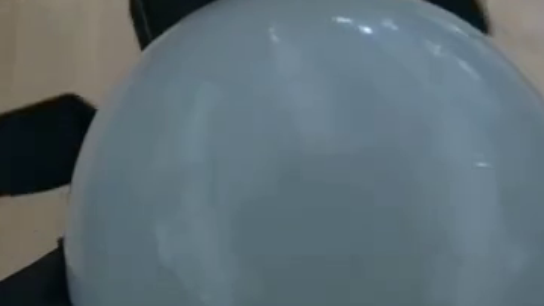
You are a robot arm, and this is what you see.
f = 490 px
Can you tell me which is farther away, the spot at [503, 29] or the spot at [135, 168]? the spot at [503, 29]
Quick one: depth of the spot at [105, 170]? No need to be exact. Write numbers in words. six centimetres
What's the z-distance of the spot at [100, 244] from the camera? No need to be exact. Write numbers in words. six centimetres
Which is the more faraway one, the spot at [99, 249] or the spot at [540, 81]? the spot at [540, 81]
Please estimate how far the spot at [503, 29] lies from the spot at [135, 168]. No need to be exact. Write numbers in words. thirty-four centimetres
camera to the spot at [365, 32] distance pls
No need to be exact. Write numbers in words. six centimetres
